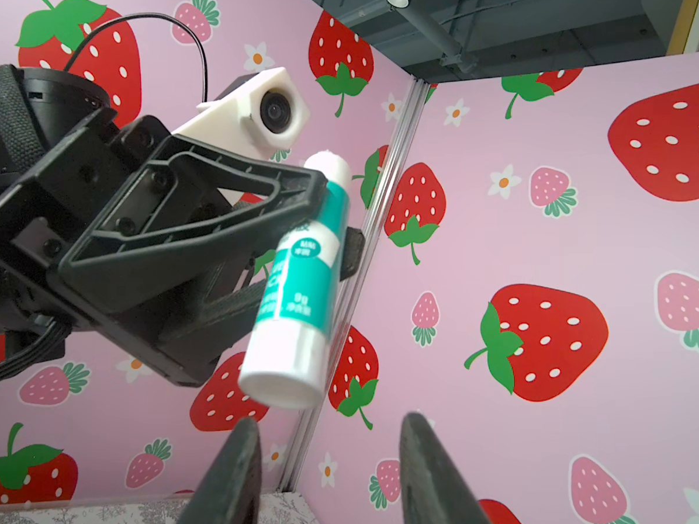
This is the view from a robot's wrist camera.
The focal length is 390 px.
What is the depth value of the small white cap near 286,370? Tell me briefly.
The depth is 85 mm.
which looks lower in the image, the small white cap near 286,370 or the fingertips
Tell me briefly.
In the image, the fingertips appear lower than the small white cap near 286,370.
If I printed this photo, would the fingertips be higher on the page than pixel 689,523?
Yes.
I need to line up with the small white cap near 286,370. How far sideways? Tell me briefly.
From here, 10 mm left.
